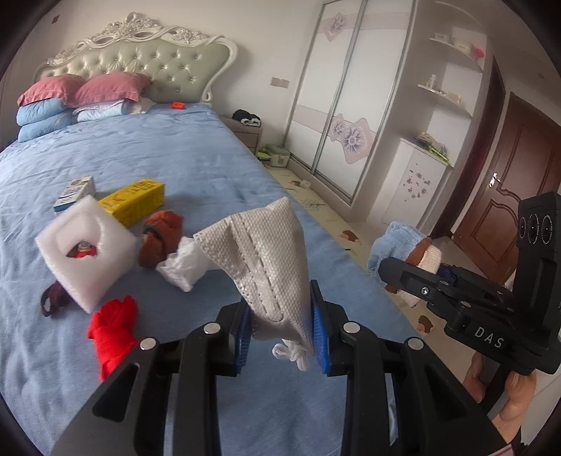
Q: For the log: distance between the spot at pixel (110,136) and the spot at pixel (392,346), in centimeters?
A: The distance is about 98.9 cm.
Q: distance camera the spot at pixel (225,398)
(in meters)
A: 0.126 m, roughly.
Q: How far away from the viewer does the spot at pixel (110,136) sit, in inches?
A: 23.1 in, roughly.
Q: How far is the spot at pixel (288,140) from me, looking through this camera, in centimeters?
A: That's 220.2 cm.
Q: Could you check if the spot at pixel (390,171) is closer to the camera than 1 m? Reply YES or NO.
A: NO
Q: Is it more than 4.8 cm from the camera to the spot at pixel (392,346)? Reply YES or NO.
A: YES
